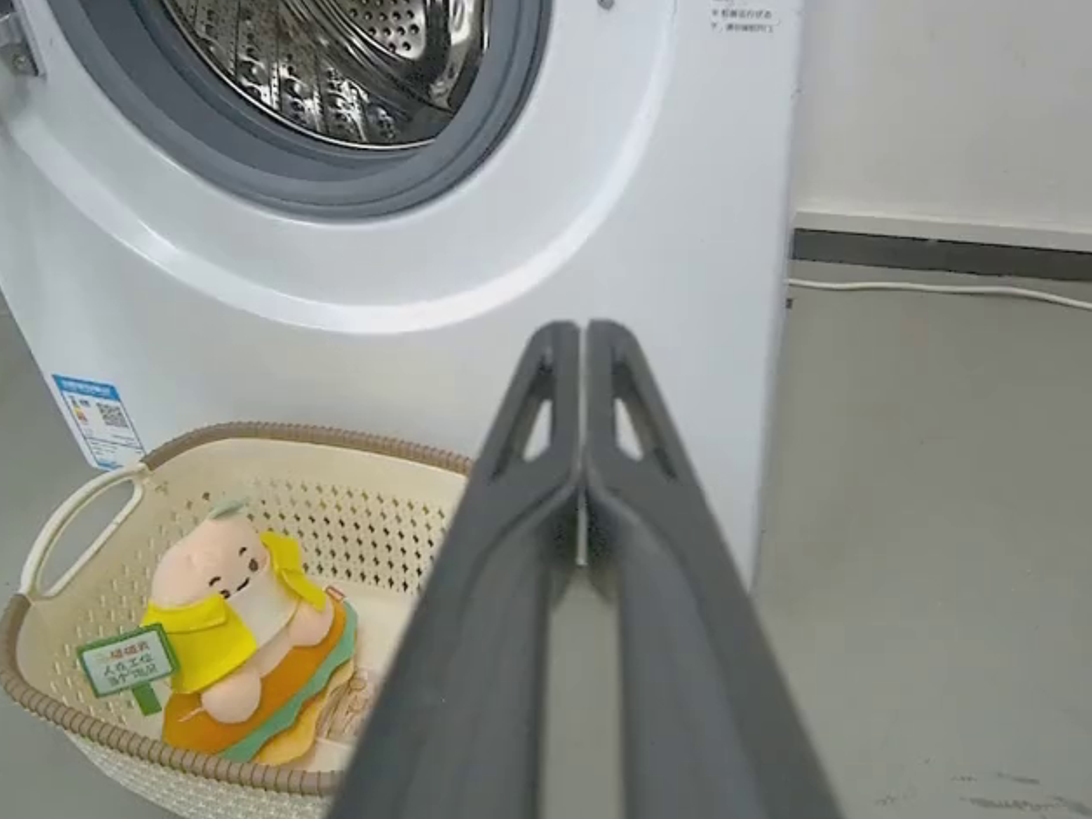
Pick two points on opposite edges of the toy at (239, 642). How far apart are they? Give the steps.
Physical span ≈ 13.9 cm
Edges: (150, 590), (331, 696)
Span in the image = √((331 - 150)² + (696 - 590)²) = 210 px
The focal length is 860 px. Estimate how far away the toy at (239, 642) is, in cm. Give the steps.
Depth = focal length × physical span / span in the image = 860 × 13.9 / 210 = 56.9 cm
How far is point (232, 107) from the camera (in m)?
0.609
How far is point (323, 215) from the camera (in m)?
0.574
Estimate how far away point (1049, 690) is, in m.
0.592
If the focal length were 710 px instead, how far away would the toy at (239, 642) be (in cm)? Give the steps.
Depth = focal length × physical span / span in the image = 710 × 13.9 / 210 = 47.0 cm
